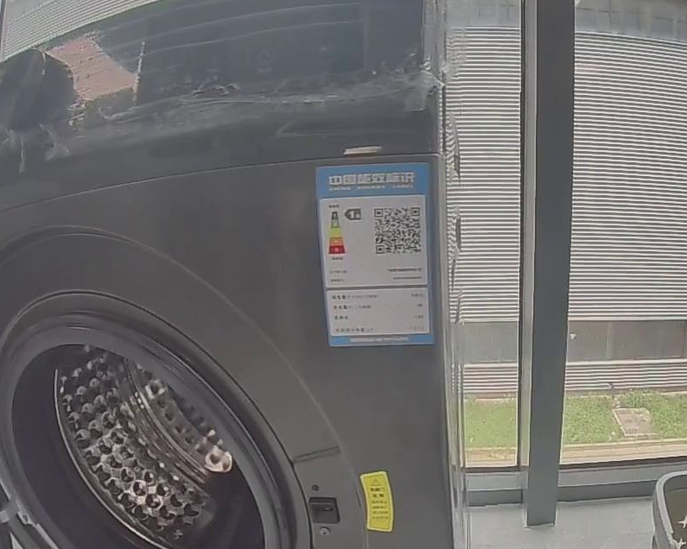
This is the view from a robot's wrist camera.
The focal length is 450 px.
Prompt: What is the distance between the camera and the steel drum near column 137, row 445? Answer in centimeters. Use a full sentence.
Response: The estimated depth of the steel drum near column 137, row 445 from the camera is 54.1 centimeters.

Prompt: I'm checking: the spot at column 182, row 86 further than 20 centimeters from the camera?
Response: yes

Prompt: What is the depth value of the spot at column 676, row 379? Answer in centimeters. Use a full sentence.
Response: The z-distance from the camera to the spot at column 676, row 379 is 80.7 centimeters.

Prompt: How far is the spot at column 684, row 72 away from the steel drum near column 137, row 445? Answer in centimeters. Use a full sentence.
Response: In the real scene, the spot at column 684, row 72 and the steel drum near column 137, row 445 are separated by 113.8 centimeters, point to point.

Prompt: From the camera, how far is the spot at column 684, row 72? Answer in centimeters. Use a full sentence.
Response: The z-distance from the camera to the spot at column 684, row 72 is 70.9 centimeters.

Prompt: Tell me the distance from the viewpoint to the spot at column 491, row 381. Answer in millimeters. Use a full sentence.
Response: From the lens, the spot at column 491, row 381 is about 910 millimeters away.

